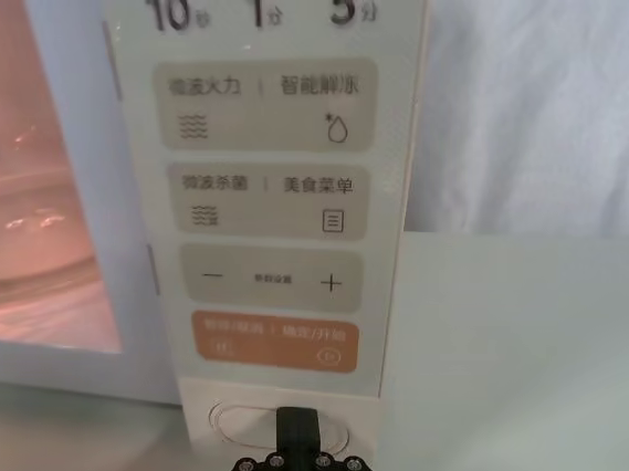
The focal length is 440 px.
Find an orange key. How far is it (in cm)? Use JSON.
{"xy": [275, 342], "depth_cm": 15.3}
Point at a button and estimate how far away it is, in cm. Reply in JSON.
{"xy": [254, 425], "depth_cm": 17.8}
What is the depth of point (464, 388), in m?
0.25
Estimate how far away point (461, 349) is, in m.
0.28
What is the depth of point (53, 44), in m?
0.12
